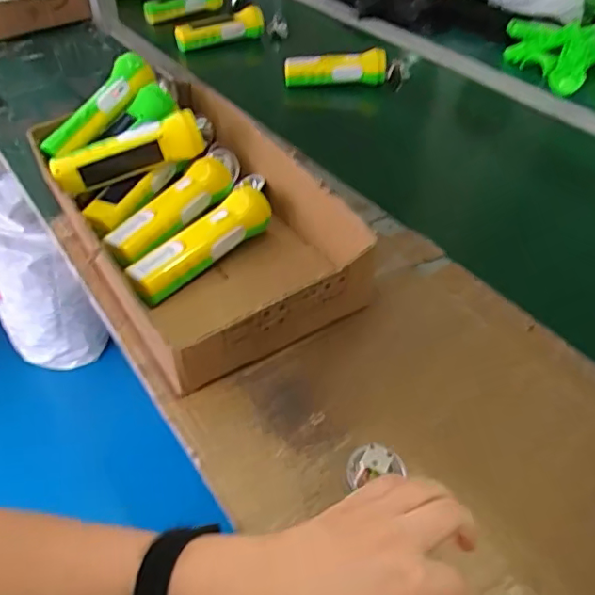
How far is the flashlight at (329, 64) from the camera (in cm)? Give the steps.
Opposite edges: (284, 68), (387, 66)
Physical size ~ 17.4 cm
Size in the image = sqrt((387 - 284)**2 + (68 - 66)**2) = 103 px
Focal length ~ 560 px
Depth = focal length * physical size / size in the image = 560 * 17.4 / 103 = 94.6 cm
